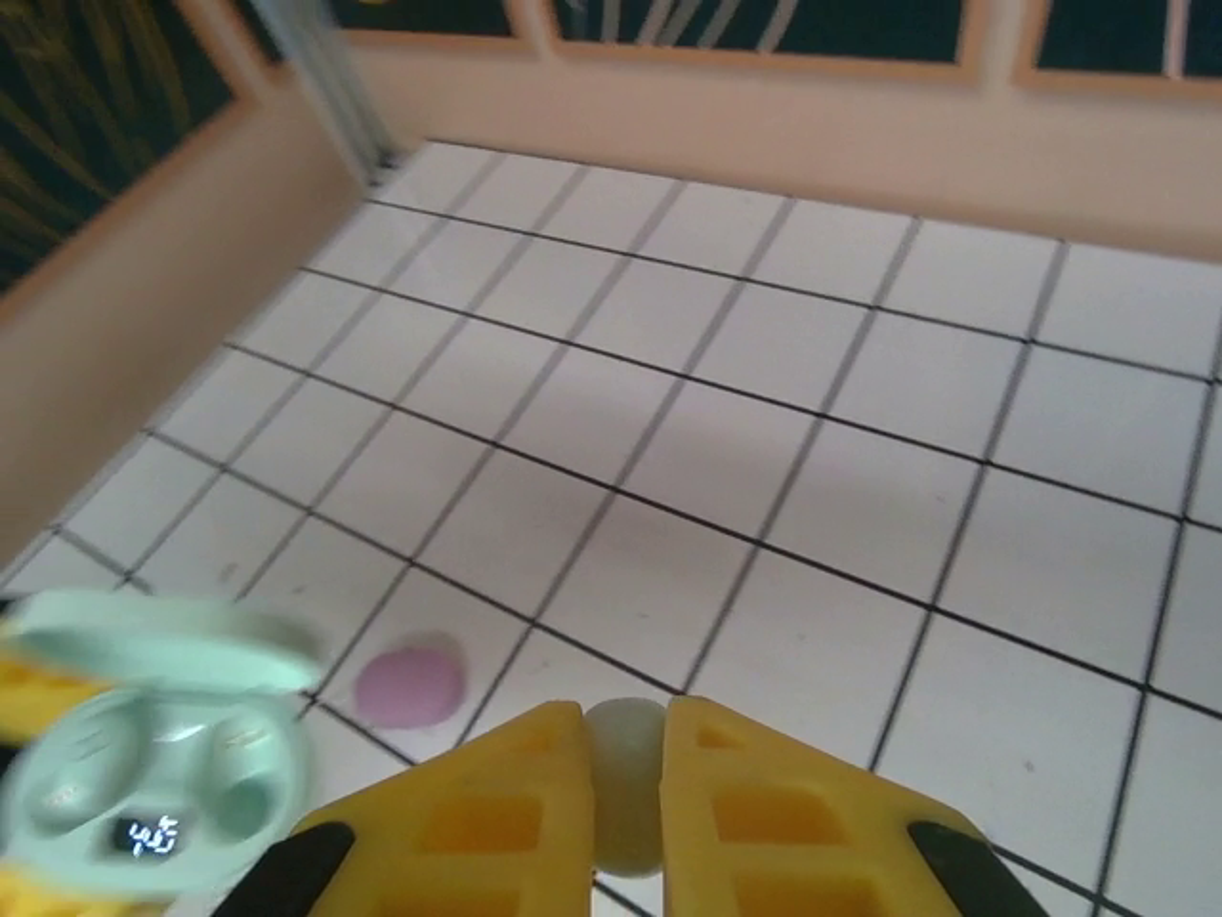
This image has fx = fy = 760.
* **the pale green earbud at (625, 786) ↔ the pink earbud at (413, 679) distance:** 15.1 inches
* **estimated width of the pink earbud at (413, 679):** 1.9 inches
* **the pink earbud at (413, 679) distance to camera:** 17.4 inches
